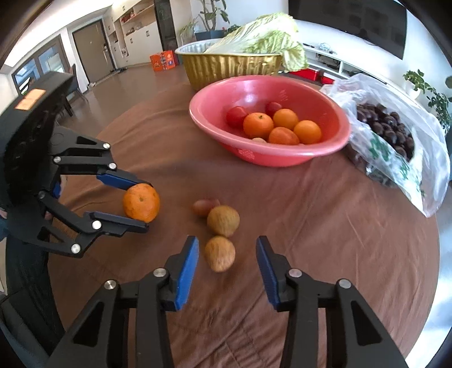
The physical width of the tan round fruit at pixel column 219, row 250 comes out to 24 mm.
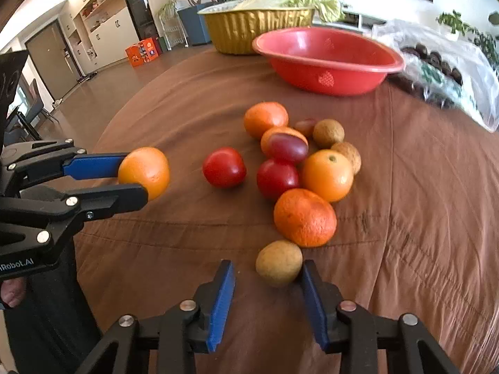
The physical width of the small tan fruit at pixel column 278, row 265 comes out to 26 mm.
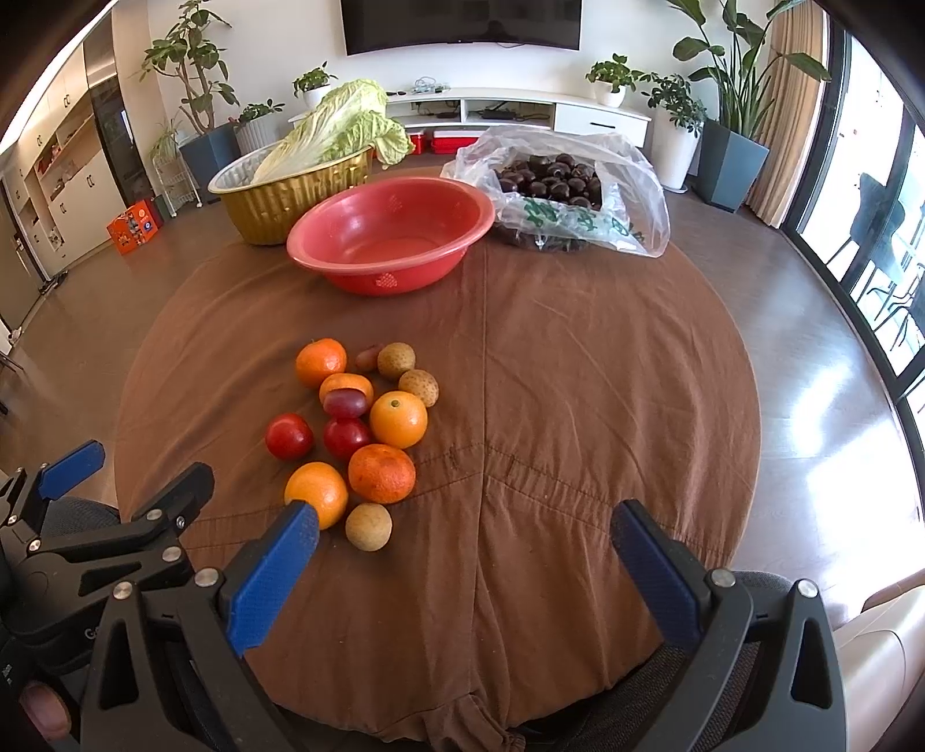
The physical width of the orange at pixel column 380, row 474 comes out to 38 mm.
